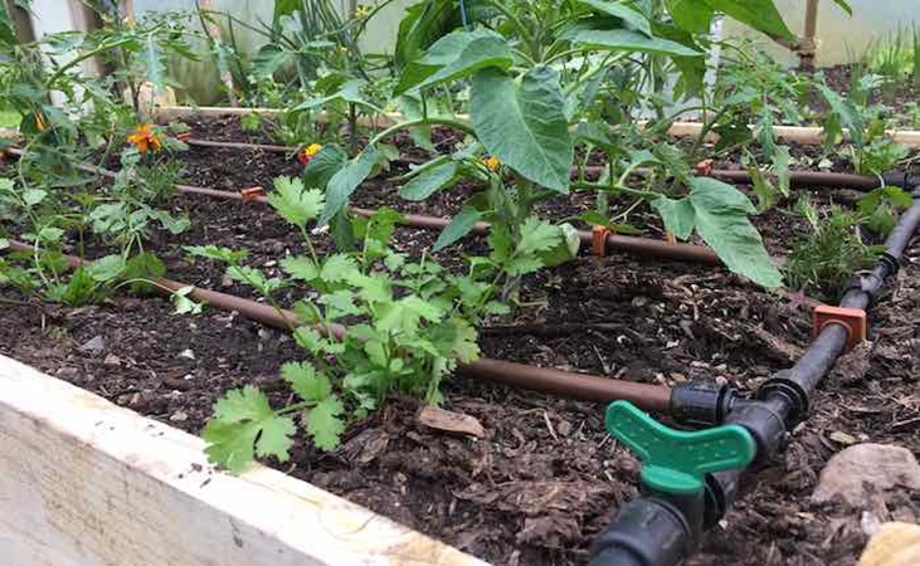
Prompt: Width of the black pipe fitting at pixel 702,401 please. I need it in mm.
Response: Around 23 millimetres across.

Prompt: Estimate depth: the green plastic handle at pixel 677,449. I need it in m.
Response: The depth is 0.547 metres.

